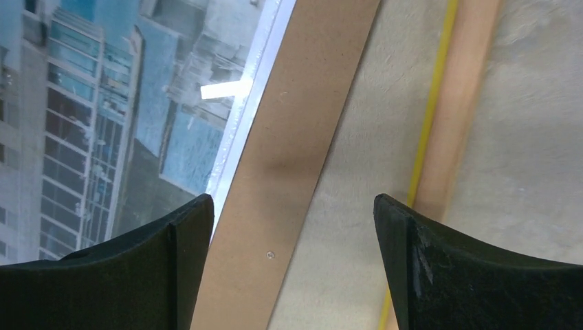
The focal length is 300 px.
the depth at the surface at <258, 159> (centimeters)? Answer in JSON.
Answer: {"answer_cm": 17.4}
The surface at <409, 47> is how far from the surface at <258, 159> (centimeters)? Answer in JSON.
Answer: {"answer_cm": 9.8}
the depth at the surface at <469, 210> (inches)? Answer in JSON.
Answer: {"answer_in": 6.2}
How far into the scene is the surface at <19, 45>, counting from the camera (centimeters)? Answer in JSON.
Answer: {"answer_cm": 18.9}
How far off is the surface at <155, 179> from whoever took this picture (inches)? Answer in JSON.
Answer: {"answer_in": 7.7}
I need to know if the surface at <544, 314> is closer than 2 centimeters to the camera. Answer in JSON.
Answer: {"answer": false}
